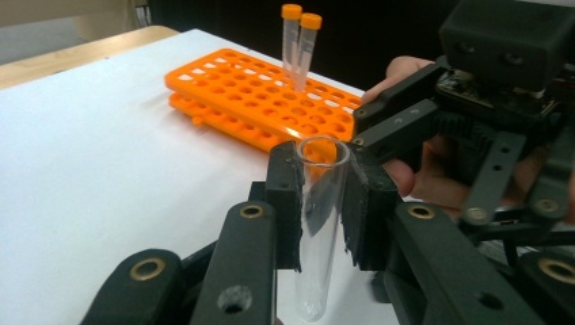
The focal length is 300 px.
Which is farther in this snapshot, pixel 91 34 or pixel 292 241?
pixel 91 34

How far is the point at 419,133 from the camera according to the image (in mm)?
149

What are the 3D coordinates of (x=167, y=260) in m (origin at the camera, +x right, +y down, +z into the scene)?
(-0.025, 0.020, 0.061)

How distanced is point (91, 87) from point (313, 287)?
39.2 cm

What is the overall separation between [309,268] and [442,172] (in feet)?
0.422

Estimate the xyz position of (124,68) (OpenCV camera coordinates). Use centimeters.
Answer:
(-23.4, -13.5, 41.9)

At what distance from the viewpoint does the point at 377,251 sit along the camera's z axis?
0.084m

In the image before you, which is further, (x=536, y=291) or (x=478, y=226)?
(x=478, y=226)

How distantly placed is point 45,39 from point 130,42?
1728 mm

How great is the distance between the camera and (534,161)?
0.430ft

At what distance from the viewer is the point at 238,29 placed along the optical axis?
1.226m

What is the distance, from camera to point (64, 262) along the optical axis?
209mm

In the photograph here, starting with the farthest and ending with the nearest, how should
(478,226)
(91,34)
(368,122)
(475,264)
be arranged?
(91,34) > (368,122) > (478,226) > (475,264)

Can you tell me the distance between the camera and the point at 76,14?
4.567ft

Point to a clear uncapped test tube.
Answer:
(319, 218)

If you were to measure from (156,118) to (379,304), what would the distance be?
0.302 meters

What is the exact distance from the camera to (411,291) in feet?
0.230

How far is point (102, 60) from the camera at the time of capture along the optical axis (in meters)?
0.426
